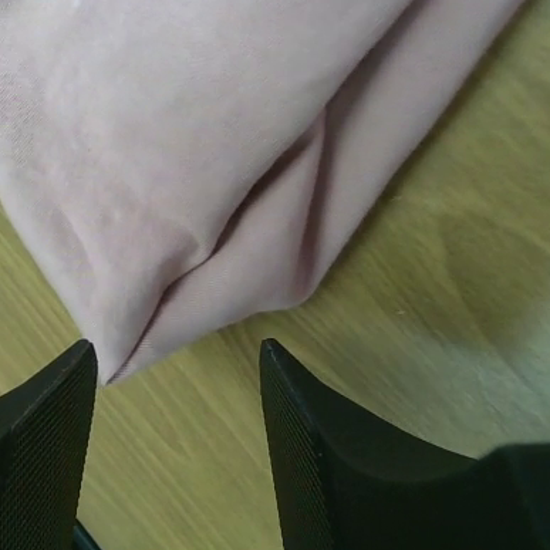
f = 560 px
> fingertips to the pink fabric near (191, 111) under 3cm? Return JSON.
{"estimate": false}
